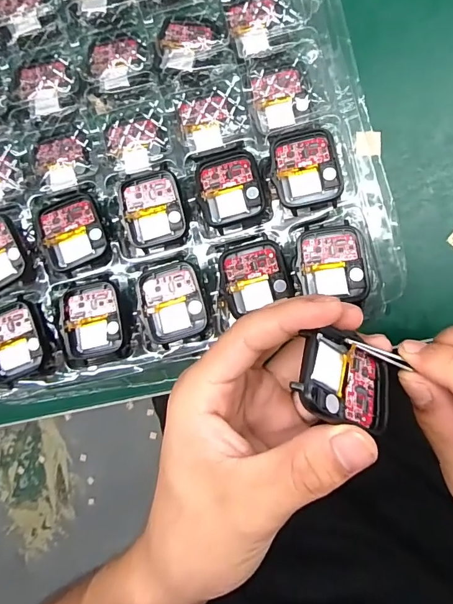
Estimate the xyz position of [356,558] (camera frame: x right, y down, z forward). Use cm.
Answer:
(10.5, 19.5, 34.9)

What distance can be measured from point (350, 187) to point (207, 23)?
5.39 inches

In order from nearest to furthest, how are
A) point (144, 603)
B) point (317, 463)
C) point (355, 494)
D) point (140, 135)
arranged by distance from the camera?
point (317, 463)
point (144, 603)
point (140, 135)
point (355, 494)

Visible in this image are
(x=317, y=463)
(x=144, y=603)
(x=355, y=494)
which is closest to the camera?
(x=317, y=463)

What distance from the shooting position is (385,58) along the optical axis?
21.6cm

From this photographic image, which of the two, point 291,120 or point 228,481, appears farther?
point 291,120

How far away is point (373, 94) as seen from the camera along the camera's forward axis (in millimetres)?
222

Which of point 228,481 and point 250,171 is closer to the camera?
point 228,481

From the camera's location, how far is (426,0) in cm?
20.6

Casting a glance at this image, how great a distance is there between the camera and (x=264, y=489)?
0.17m

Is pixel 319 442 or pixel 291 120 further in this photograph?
pixel 291 120

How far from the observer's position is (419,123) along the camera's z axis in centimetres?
22.1

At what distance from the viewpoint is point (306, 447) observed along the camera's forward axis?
16.4cm

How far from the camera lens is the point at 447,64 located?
210mm

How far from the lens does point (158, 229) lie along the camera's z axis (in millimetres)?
240

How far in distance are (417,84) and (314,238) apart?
0.393 ft

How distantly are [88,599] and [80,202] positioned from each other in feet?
0.71

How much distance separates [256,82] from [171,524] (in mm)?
230

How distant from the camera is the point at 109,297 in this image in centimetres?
25.2

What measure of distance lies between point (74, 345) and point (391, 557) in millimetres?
292

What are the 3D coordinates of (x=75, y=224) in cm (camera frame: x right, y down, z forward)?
(-9.1, -5.0, 24.7)

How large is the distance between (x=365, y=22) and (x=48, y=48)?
0.675 ft

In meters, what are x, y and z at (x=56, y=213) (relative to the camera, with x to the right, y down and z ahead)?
(-0.103, -0.057, 0.247)
